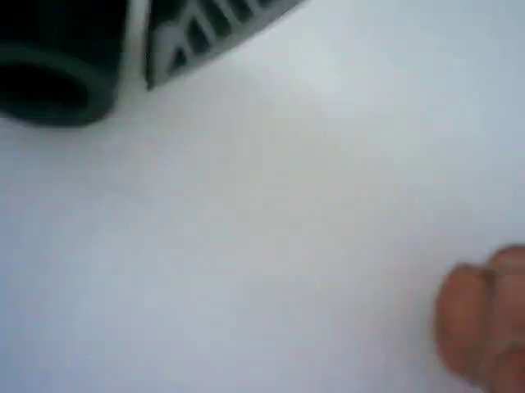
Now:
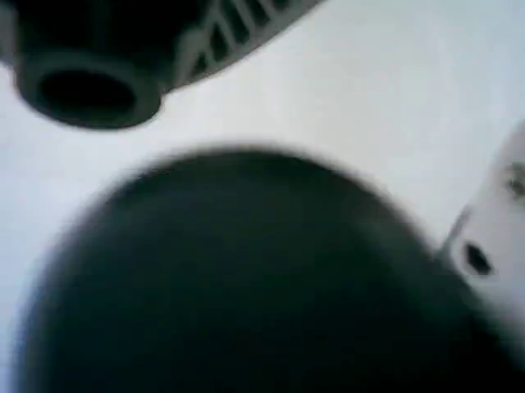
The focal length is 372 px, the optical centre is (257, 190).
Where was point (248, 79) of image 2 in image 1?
[264, 63]
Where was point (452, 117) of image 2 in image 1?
out of view
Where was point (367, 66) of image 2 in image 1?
[481, 40]
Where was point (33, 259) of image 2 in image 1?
out of view
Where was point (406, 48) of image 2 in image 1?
out of view
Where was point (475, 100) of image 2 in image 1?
out of view
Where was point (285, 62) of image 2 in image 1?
[333, 33]
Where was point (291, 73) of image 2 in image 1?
[342, 52]
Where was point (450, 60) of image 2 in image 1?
out of view
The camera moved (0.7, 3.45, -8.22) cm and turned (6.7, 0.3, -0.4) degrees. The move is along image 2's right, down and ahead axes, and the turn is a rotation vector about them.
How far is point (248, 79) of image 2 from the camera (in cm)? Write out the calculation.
In image 1: (264, 63)
Lens distortion: small
With the camera's turn undone = (264, 63) rotated by (-6.7, -0.3, 0.4) degrees = (263, 110)
Parallax in y = 110 - 79 = 31 px
Pixels from centre = 110 - 190 = -80 px
Depth = (focal length * move down - pixels from centre * move ahead) / parallax = (372 * 3.45 - (-80) * (-8.22)) / 31 = (1283.4 - 657.6) / 31 = 625.8 / 31 = 20.2 cm
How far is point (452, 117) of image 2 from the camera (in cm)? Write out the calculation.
In image 1: out of view, so can't triangulate
Estimated depth ~ 19.9 cm
